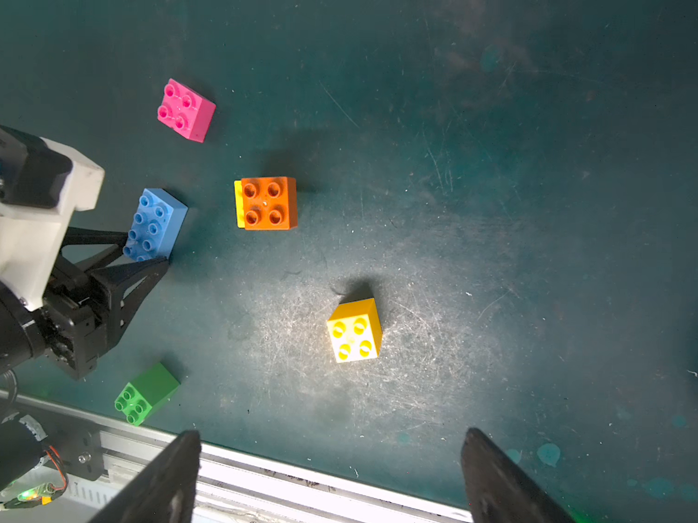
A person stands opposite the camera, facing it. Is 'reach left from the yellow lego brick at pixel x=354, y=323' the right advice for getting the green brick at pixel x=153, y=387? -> no
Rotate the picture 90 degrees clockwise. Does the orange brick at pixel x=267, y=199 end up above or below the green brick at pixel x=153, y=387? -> below
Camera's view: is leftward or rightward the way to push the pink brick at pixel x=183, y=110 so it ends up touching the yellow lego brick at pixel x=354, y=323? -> rightward
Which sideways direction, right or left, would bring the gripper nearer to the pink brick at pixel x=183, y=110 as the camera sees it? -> left
